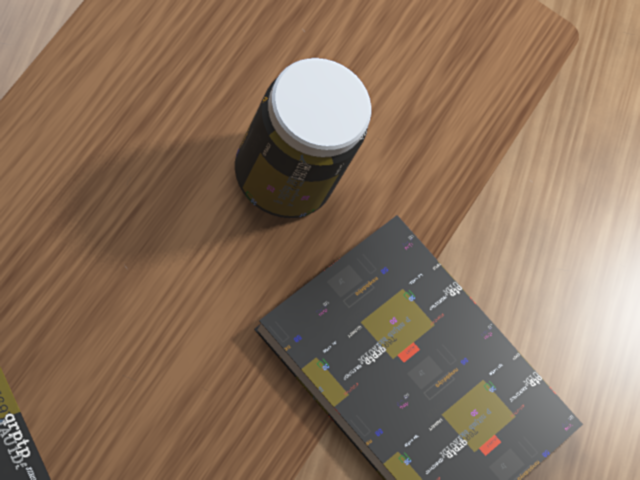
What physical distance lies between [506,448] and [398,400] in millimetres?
83

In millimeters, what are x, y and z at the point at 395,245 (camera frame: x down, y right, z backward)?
(4, 54, -1398)

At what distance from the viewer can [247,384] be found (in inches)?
52.98

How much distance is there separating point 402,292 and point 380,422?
10.0 cm

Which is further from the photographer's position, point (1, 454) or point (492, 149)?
point (492, 149)

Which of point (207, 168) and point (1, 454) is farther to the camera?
point (207, 168)

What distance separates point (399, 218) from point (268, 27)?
7.22 inches

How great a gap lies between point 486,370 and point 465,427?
0.05 metres

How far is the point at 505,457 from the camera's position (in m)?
1.35

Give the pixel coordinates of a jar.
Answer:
(302,138)

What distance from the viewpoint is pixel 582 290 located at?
144.3 cm

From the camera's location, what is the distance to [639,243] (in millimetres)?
1471

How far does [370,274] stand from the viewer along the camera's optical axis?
1.38 metres

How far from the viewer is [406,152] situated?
1.45 metres

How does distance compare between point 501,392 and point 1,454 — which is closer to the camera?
point 1,454

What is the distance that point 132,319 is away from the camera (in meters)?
1.34

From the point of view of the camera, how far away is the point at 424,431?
134.6 cm

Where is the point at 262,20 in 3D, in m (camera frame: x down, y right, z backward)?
(-0.166, -0.043, -1.466)
